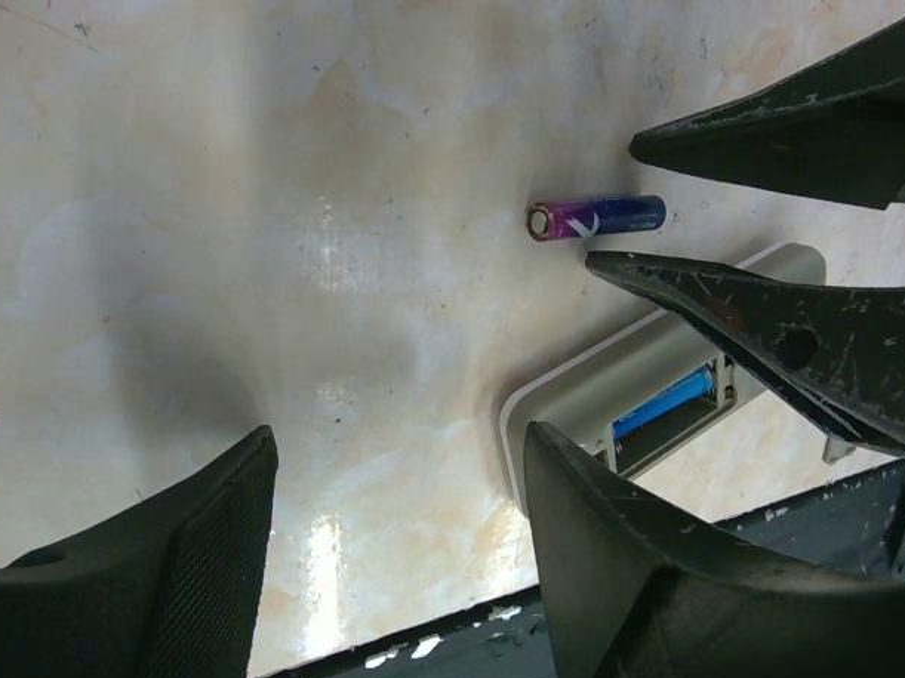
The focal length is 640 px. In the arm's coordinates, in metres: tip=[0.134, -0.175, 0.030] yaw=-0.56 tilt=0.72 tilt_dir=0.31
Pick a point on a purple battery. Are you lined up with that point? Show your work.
Purple battery: pixel (591, 215)
Where the gripper would land, going straight down: (365, 406)
Offset right in the image: about 0.062 m
Offset up in the image: about 0.047 m
Image right, in the arm's axes = (cos(yaw), sin(yaw)) = (cos(-0.56), sin(-0.56)) = (0.847, -0.531)
Image up, in the arm's axes = (-sin(yaw), cos(yaw)) = (0.531, 0.847)
Move = offset right * image right + offset up * image up = 0.062 * (0.847, -0.531) + 0.047 * (0.531, 0.847) = (0.077, 0.007) m
New position = tip + move = (0.134, -0.175) + (0.077, 0.007) = (0.211, -0.168) m
Distance to move = sqrt(0.077^2 + 0.007^2) = 0.077 m
Lined up (within 0.02 m)? 0.077 >= 0.02, so no
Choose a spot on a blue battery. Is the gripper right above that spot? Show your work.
Blue battery: pixel (696, 384)
Where the gripper would land, going straight down: (365, 406)
Offset right in the image: about 0.104 m
Offset up in the image: about -0.007 m (as if seen from straight overhead; perspective puts the point's pixel above the landing spot)
Image right, in the arm's axes = (cos(yaw), sin(yaw)) = (cos(-0.56), sin(-0.56)) = (0.847, -0.531)
Image up, in the arm's axes = (-sin(yaw), cos(yaw)) = (0.531, 0.847)
Move = offset right * image right + offset up * image up = 0.104 * (0.847, -0.531) + (-0.007) * (0.531, 0.847) = (0.084, -0.061) m
New position = tip + move = (0.134, -0.175) + (0.084, -0.061) = (0.218, -0.236) m
Distance to move = sqrt(0.084^2 + (-0.061)^2) = 0.104 m
Lined up (within 0.02 m)? 0.104 >= 0.02, so no
